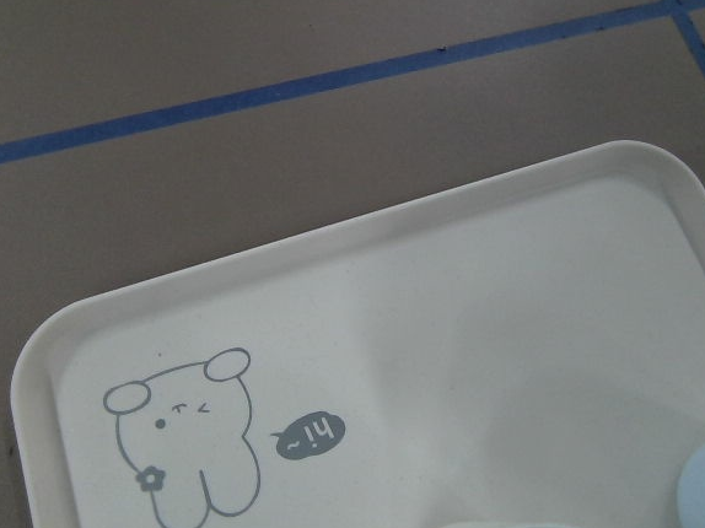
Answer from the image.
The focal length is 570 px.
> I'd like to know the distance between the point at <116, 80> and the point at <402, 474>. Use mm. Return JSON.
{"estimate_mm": 224}
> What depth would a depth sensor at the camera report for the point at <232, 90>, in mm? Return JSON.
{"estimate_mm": 278}
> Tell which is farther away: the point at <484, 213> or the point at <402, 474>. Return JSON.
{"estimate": "point at <484, 213>"}
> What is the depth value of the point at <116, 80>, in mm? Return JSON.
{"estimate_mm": 275}
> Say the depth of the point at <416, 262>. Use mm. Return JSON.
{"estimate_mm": 256}
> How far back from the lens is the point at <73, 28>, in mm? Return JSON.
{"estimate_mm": 282}
